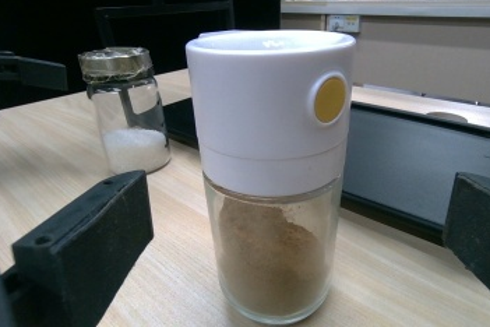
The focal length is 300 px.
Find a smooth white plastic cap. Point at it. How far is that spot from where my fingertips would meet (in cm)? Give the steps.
Where the fingertips would meet: pixel (291, 176), depth ≈ 11.2 cm
Smooth white plastic cap: pixel (271, 77), depth ≈ 9.8 cm
Forward = object depth - fingertip depth = 9.8 - 11.2 = -1.4 cm
Right of the fingertips ≈ -0.8 cm
Down from the fingertips ≈ -3.3 cm
Total distance = √(forward² + right² + down²) = √((-1.4)² + (-0.8)² + (-3.3)²) = 3.7 cm
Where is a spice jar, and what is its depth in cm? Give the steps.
Location: (116, 67)
Edges: (98, 117), (159, 101)
Span in pixels = √((159 - 98)² + (117 - 101)²) = 63 px
Physical span ≈ 5.6 cm
Depth = focal length × physical span / span in pixels = 300 × 5.6 / 63 = 26.7 cm
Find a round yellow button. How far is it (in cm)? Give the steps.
Location: (328, 105)
Edges: (324, 122), (335, 78)
Span in pixels = √((335 - 324)² + (122 - 78)²) = 45 px
Physical span ≈ 1.6 cm
Depth = focal length × physical span / span in pixels = 300 × 1.6 / 45 = 10.7 cm
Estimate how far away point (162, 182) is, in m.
0.30
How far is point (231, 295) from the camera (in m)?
0.16
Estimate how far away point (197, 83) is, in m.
0.11
